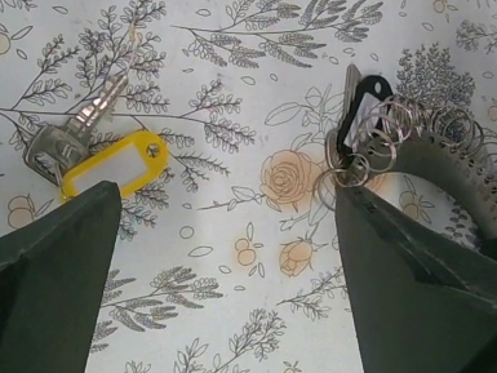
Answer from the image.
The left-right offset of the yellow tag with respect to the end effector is 4.0 cm left.
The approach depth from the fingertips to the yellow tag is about 4.5 cm.
